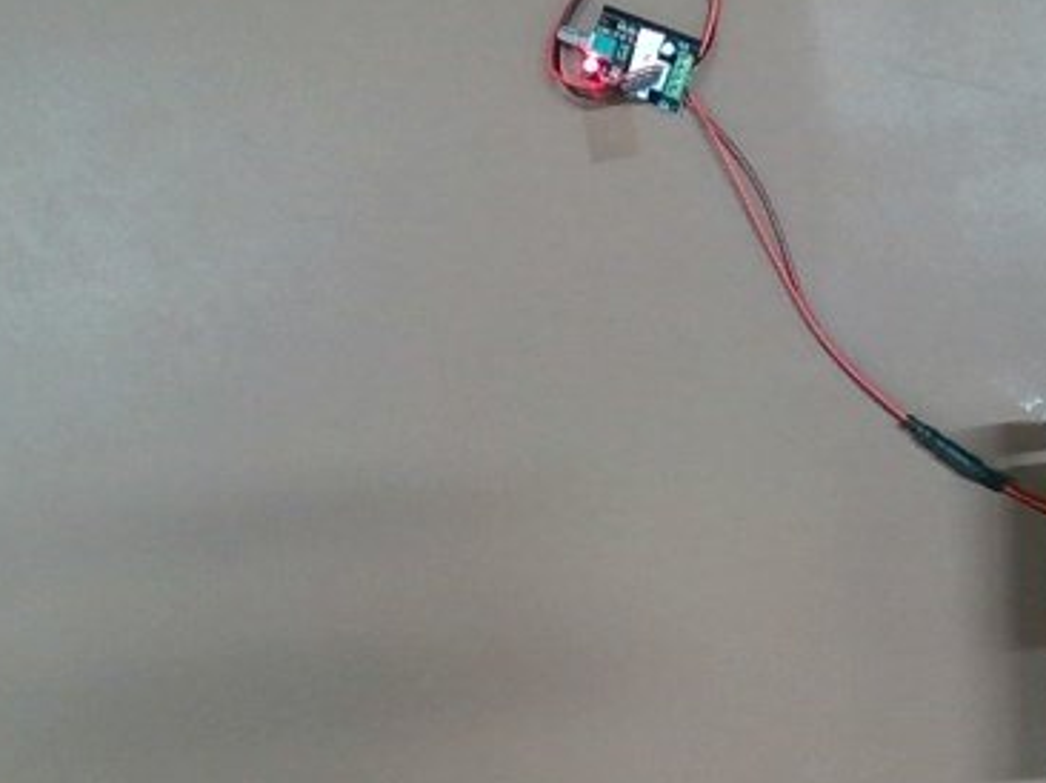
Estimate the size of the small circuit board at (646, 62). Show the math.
Actual size ≈ 5.2 cm
Edge pixels: (584, 40), (689, 77)
Apparent size = √((689 − 584)² + (77 − 40)²) = 111 px
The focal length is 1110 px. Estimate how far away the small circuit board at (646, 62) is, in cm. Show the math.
Depth = focal length × actual size / apparent size = 1110 × 5.2 / 111 = 52.0 cm
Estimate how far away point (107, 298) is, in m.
0.55
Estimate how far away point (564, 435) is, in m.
0.56
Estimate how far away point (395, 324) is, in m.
0.55
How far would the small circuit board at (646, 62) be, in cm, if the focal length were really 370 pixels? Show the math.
Depth = focal length × actual size / apparent size = 370 × 5.2 / 111 = 17.3 cm
